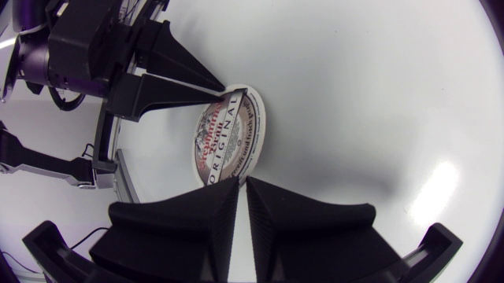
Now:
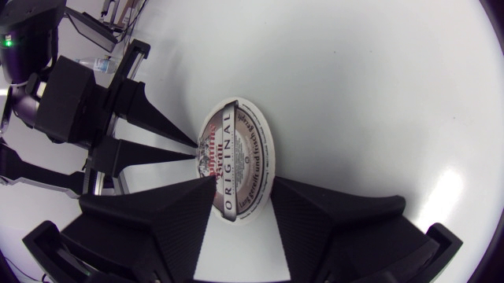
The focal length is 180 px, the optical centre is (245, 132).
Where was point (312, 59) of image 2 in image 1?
[322, 37]
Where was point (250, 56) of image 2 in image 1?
[264, 35]
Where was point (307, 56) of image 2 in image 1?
[318, 35]
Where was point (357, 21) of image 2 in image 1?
[362, 7]
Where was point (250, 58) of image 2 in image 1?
[264, 37]
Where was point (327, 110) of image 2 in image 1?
[338, 81]
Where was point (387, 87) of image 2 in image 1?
[389, 63]
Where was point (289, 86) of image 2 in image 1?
[302, 60]
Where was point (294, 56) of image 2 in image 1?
[305, 35]
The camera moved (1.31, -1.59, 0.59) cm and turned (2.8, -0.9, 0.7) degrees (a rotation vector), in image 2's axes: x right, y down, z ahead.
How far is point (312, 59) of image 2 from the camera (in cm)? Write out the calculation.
Same point in image 1: (322, 37)
Lens distortion: too large to triangulate
Depth ≈ 10.4 cm
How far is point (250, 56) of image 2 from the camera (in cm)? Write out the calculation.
Same point in image 1: (264, 35)
Lens distortion: too large to triangulate
Depth ≈ 13.8 cm
